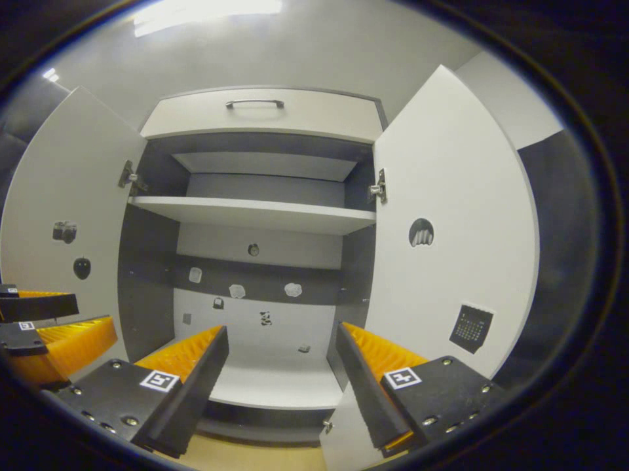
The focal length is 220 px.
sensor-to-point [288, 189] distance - 51.0 centimetres
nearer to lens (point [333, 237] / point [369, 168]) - point [369, 168]
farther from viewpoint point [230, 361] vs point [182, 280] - point [182, 280]
